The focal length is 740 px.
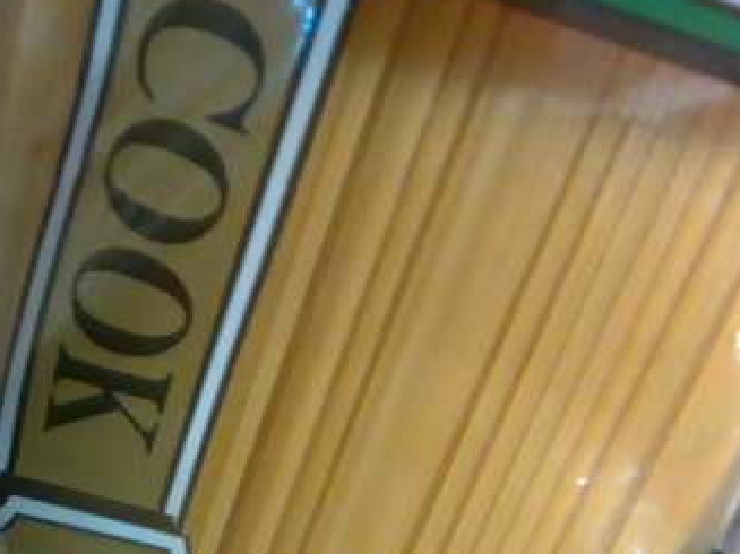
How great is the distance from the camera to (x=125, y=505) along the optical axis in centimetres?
6.2

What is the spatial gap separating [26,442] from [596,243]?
5.2 centimetres

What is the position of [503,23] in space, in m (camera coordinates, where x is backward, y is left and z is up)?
(-0.058, -0.010, 0.019)

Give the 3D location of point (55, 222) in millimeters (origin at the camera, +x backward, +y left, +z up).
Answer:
(-57, 25, 4)

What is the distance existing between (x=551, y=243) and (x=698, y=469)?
0.028 meters

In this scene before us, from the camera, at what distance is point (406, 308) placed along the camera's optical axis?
0.062m

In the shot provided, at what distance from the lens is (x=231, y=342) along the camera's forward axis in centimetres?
6.0

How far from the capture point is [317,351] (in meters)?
0.062

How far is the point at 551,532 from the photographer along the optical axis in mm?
70

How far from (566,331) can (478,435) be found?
12 mm

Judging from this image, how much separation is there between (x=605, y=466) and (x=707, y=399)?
1.1 centimetres

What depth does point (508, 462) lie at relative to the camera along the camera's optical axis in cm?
6.8

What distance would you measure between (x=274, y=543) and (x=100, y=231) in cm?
3.2

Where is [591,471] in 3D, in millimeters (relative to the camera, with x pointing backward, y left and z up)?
(-70, -20, -18)

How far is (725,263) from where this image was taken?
6.8 centimetres

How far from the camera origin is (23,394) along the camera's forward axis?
0.194ft

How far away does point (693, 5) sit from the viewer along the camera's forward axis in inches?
2.40
